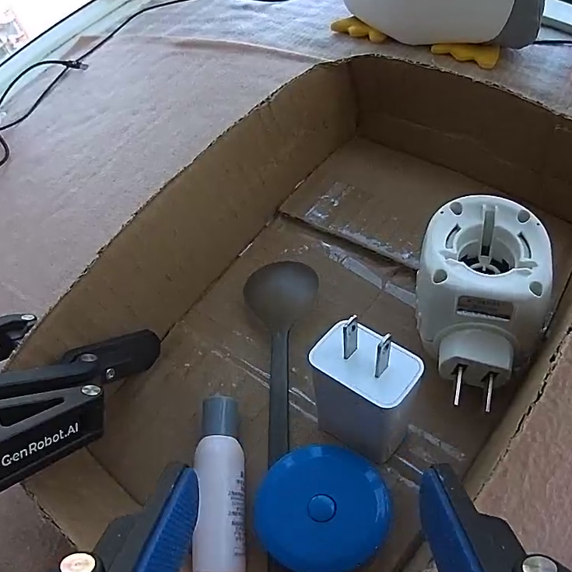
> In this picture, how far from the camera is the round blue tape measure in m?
0.166 metres
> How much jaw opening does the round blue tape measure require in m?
0.049 metres
